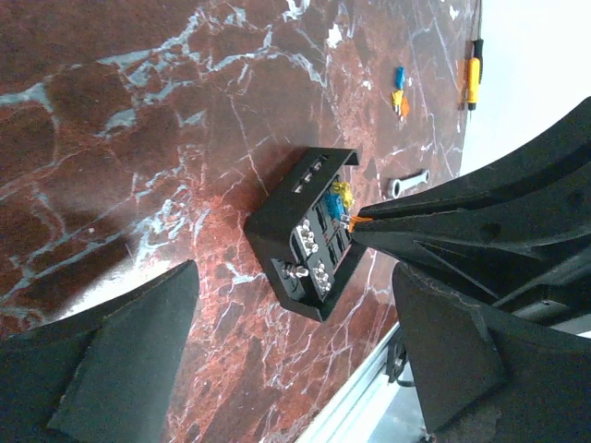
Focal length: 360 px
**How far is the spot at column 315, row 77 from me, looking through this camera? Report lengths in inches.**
9.4 inches

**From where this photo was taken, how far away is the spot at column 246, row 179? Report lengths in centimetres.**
20.1 centimetres

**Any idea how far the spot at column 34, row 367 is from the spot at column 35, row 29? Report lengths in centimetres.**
10.4 centimetres

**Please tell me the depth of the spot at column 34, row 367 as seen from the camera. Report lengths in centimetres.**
6.3 centimetres

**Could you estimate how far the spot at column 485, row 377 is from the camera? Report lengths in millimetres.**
79 millimetres

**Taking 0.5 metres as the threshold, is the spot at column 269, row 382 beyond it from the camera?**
No

